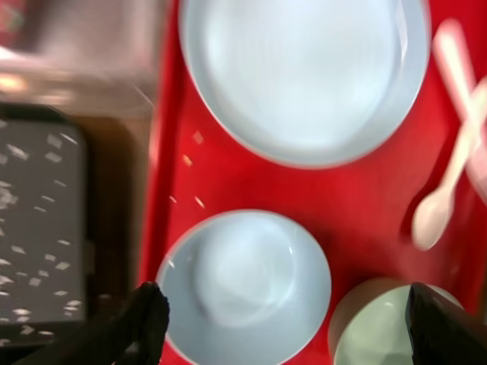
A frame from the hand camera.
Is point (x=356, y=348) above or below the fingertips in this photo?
Point (x=356, y=348) appears below the fingertips in the photo.

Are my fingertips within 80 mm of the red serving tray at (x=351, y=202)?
Nope

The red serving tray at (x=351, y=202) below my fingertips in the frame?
Nope.

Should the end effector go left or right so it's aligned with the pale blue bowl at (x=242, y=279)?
Left, as far as I can tell.

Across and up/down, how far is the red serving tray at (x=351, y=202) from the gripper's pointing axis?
You'd move 55 mm to the right and 67 mm down.

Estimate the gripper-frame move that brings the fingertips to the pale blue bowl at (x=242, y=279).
Using the gripper's own axes, the move from the fingertips to the pale blue bowl at (x=242, y=279) is 36 mm to the left, 117 mm down and 137 mm forward.

